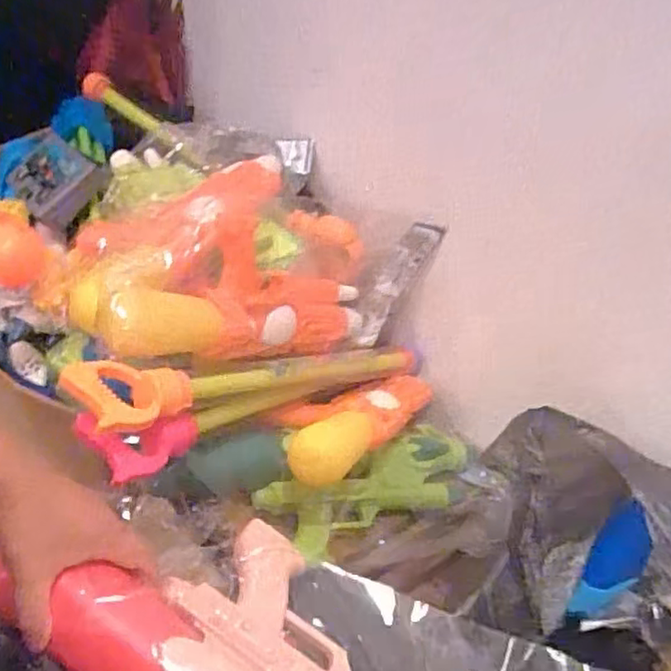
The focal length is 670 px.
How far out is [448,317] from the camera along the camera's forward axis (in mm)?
1021

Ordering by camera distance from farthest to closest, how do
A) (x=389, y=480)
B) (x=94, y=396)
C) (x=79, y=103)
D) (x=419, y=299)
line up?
(x=79, y=103) → (x=419, y=299) → (x=389, y=480) → (x=94, y=396)

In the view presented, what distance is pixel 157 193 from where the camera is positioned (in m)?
0.869

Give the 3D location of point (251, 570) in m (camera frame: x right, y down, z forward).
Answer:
(-0.069, 0.192, 0.525)

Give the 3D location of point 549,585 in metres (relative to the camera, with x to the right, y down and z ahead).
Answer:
(0.207, 0.248, 0.682)

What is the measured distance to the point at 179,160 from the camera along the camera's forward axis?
100.0cm

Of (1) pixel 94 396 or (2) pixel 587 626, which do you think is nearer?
(1) pixel 94 396

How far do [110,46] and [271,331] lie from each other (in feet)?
2.378

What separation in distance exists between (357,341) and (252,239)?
0.251m

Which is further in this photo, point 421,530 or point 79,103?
point 79,103

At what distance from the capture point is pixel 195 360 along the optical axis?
72.4 cm

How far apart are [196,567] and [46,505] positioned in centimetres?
13.1

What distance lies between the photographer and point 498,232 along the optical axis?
0.930m

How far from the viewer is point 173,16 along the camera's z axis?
3.860 feet

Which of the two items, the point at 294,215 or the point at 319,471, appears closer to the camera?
the point at 319,471

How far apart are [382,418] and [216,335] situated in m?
0.233

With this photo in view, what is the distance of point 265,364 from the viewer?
79.2 cm

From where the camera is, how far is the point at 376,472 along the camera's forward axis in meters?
0.883

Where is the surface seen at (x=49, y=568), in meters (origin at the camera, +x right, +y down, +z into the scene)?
(-0.199, 0.163, 0.429)

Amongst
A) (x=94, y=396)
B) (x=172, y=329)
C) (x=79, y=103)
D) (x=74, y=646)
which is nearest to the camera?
(x=74, y=646)

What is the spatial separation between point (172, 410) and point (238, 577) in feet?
0.708

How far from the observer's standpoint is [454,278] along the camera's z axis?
997mm

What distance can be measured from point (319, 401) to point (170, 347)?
0.880ft
